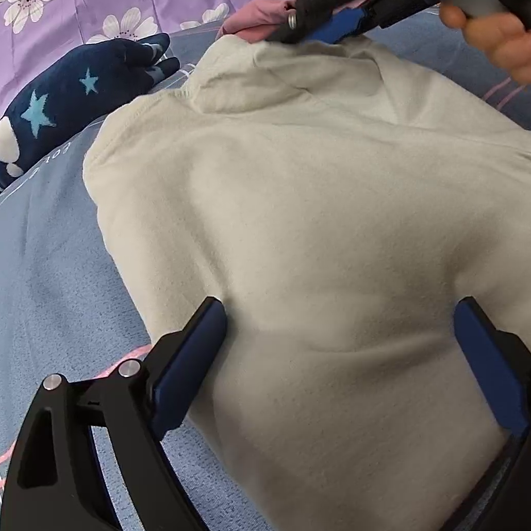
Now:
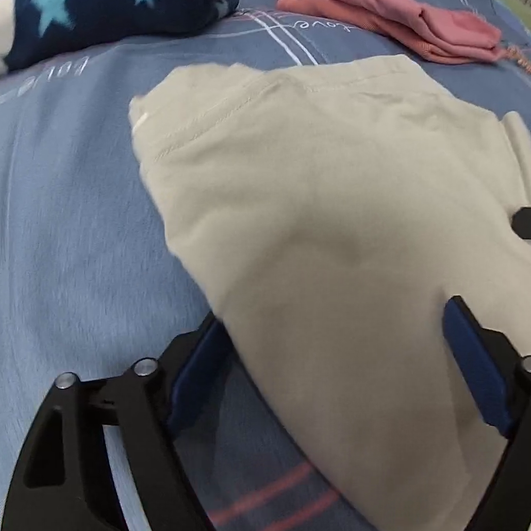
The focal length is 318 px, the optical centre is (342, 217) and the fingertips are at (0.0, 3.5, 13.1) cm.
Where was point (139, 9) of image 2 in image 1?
[92, 97]
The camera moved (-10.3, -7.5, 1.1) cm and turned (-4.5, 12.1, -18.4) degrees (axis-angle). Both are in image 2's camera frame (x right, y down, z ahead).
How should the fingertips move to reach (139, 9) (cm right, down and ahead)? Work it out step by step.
In image 1: (92, 97)
Lens distortion: too large to triangulate
Estimated depth ≈ 15.8 cm
Right of the camera ≈ -14.7 cm
Down from the camera ≈ -15.1 cm
Offset = (right, down, depth) − fingertips = (-14.7, -15.1, 15.8) − (0.0, 3.5, 13.1) = (-14.7, -18.6, 2.7) cm
Between the fingers? no
